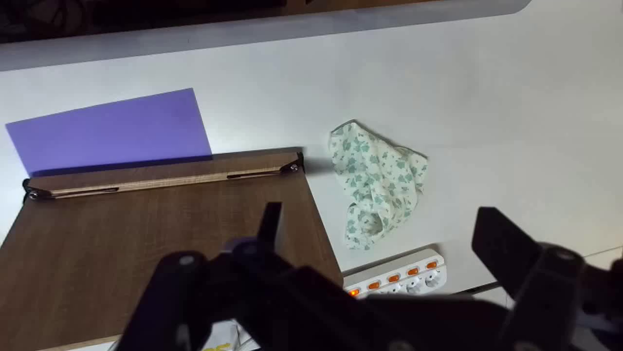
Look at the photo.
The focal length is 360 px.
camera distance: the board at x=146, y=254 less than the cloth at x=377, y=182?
Yes
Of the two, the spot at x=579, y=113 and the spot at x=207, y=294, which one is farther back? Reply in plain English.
The spot at x=579, y=113.
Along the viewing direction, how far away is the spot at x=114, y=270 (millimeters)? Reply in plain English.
Close to 422 mm.
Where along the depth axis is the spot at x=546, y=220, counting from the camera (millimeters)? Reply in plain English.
Maybe 809 mm.
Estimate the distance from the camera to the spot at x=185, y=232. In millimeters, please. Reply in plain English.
The depth is 470 mm.
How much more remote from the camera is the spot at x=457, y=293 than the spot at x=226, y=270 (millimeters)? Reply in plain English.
The spot at x=457, y=293 sits 688 mm further back.
